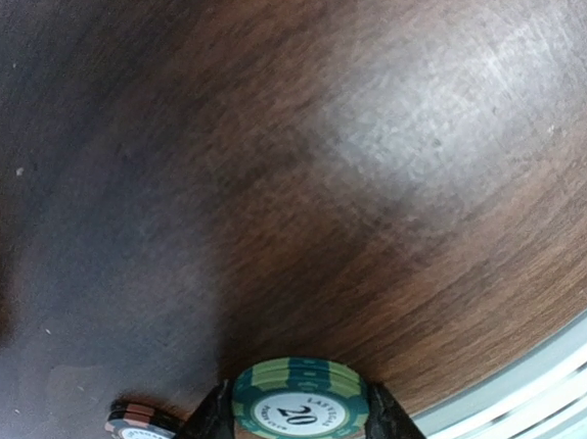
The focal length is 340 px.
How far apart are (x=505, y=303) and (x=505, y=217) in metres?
0.026

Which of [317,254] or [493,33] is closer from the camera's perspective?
[493,33]

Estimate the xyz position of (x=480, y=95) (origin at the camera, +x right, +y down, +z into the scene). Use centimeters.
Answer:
(3.2, -2.2, 5.1)

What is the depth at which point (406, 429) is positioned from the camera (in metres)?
0.066

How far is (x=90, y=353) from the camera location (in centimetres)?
9.1

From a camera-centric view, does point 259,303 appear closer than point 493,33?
No

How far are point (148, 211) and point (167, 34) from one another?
0.112 ft

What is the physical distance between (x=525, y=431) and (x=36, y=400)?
22.7 centimetres

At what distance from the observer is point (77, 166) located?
2.39 inches

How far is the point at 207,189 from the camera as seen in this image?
6.2 centimetres

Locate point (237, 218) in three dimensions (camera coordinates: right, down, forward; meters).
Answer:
(-0.011, 0.000, 0.065)

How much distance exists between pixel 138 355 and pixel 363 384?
0.065 metres

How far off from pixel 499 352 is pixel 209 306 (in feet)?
0.266

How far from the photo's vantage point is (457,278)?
0.227 feet

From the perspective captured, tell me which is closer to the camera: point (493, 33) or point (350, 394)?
point (493, 33)

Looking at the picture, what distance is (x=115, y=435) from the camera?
0.348ft

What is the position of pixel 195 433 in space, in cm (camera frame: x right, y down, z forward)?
(-2.2, 4.8, 6.5)

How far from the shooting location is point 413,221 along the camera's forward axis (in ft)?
0.208

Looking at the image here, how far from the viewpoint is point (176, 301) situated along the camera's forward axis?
0.249ft

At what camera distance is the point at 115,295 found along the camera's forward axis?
0.077 m

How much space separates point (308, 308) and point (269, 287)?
0.010 metres
